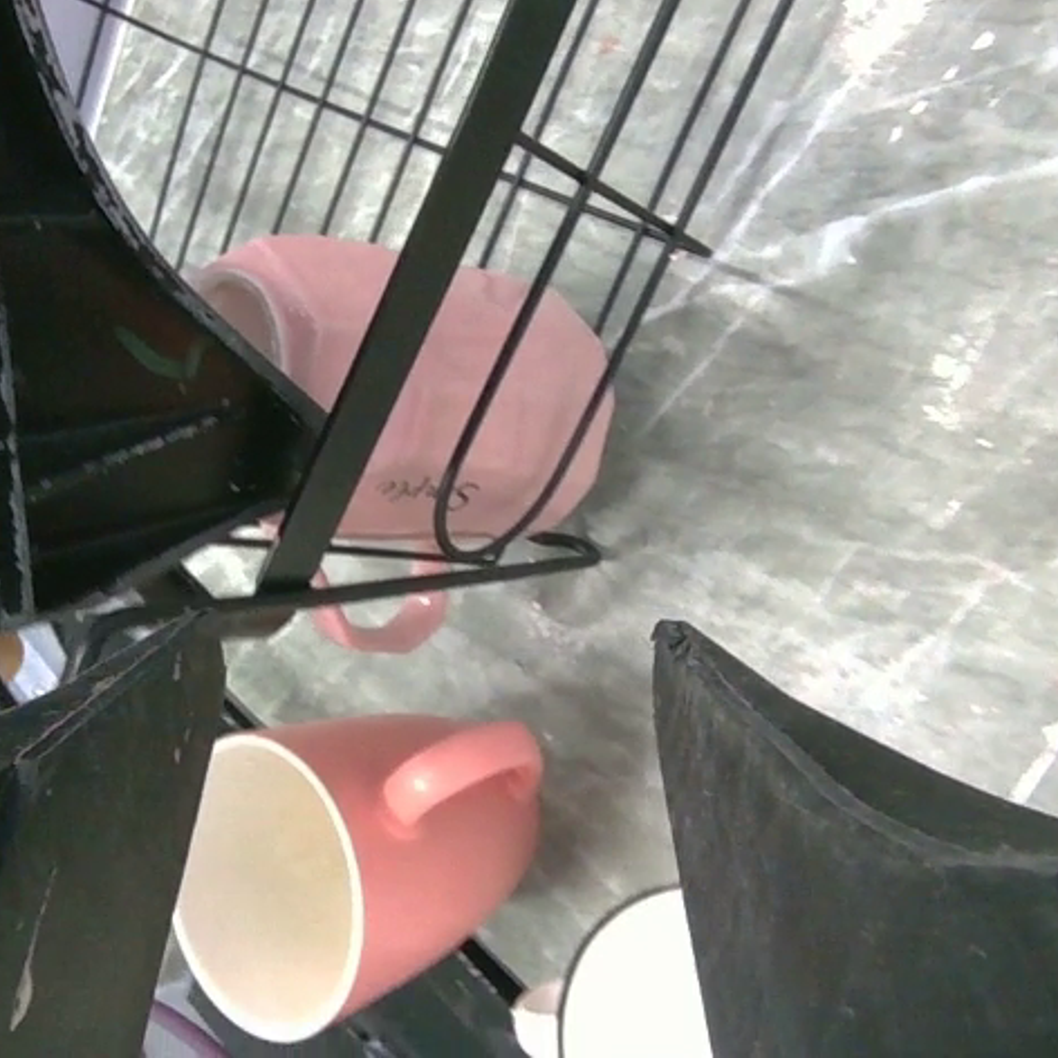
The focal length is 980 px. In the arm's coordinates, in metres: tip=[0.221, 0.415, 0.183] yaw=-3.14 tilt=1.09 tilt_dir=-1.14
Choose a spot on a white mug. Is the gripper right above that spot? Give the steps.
White mug: at (619, 1012)
Spot straight below the gripper: (818, 611)
Error right in the image ~ -0.043 m
Error up in the image ~ -0.110 m
Image right, in the arm's axes = (cos(yaw), sin(yaw)) = (cos(-3.14), sin(-3.14)) = (-1.000, -0.002)
Image up, in the arm's axes = (-sin(yaw), cos(yaw)) = (0.002, -1.000)
Move = error right * image right + error up * image up = -0.043 * (-1.000, -0.002) + (-0.110) * (0.002, -1.000) = (0.043, 0.110) m
Goal = tip + move = (0.221, 0.415) + (0.043, 0.110) = (0.264, 0.525) m
Length of the move = sqrt(0.043**2 + 0.110**2) = 0.118 m
Lined up (within 0.02 m)? 0.118 >= 0.02, so no
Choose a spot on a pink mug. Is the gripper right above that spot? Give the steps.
Pink mug: at (362, 850)
Spot straight below the gripper: (818, 611)
Error right in the image ~ -0.082 m
Error up in the image ~ -0.060 m
Image right, in the arm's axes = (cos(yaw), sin(yaw)) = (cos(-3.14), sin(-3.14)) = (-1.000, -0.002)
Image up, in the arm's axes = (-sin(yaw), cos(yaw)) = (0.002, -1.000)
Move = error right * image right + error up * image up = -0.082 * (-1.000, -0.002) + (-0.060) * (0.002, -1.000) = (0.082, 0.060) m
Goal = tip + move = (0.221, 0.415) + (0.082, 0.060) = (0.303, 0.475) m
Length of the move = sqrt(0.082**2 + 0.060**2) = 0.102 m
Lined up (within 0.02 m)? 0.102 >= 0.02, so no
